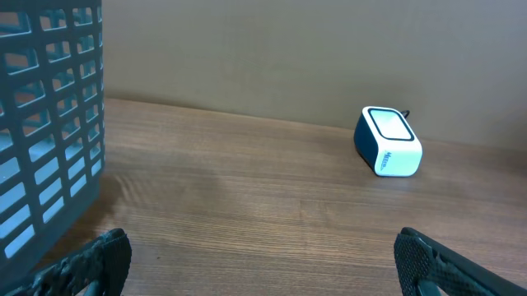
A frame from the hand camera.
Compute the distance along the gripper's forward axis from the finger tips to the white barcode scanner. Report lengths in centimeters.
~33.9 centimeters
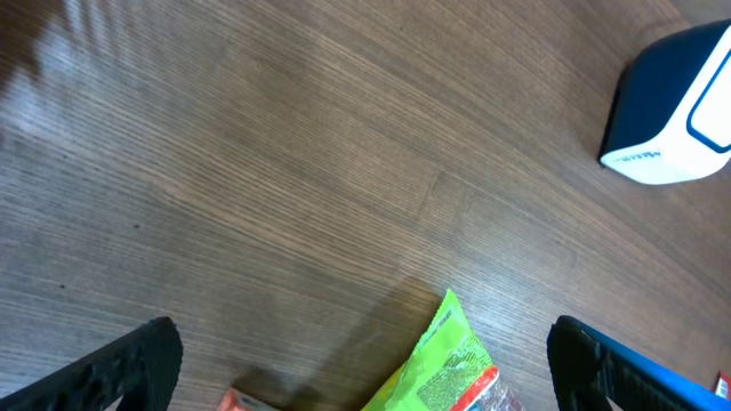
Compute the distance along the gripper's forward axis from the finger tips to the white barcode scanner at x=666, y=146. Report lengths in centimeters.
~21.5 centimeters
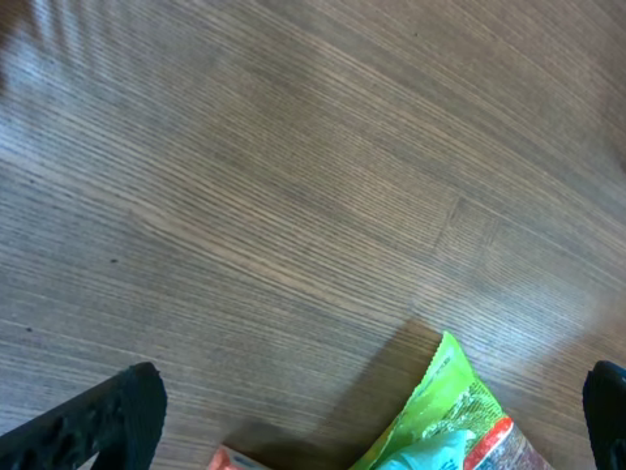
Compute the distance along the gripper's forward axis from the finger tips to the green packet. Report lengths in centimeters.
~12.0 centimeters
